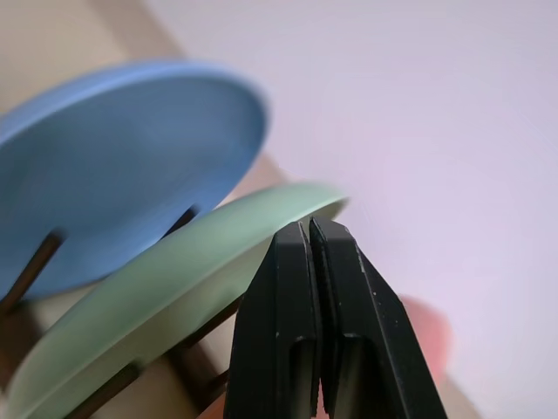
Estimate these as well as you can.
From where this photo was taken, how far away is the spot at pixel (x=113, y=277), in mm? Just the number. 115
Camera distance of the spot at pixel (x=296, y=286), in mm? Just the number. 66
Could you estimate how far the spot at pixel (x=246, y=119) is from the camera, in mm? Just the number. 194
Determine whether the spot at pixel (x=195, y=92) is located at a distance greater than 260 mm from the camera. Answer yes or no. no
Determine the distance from the spot at pixel (x=241, y=309) to the spot at pixel (x=296, y=286). (Unit: mm) Just the number. 11
Okay, the spot at pixel (x=241, y=309) versus the spot at pixel (x=200, y=381): which one's closer to the camera? spot at pixel (x=241, y=309)
Give me the direct distance from the spot at pixel (x=113, y=277) to the spot at pixel (x=368, y=293). (Unit: mm) Just the number. 88
Where along the depth axis is the spot at pixel (x=368, y=293), counting from the camera, in mm? Just the number. 65
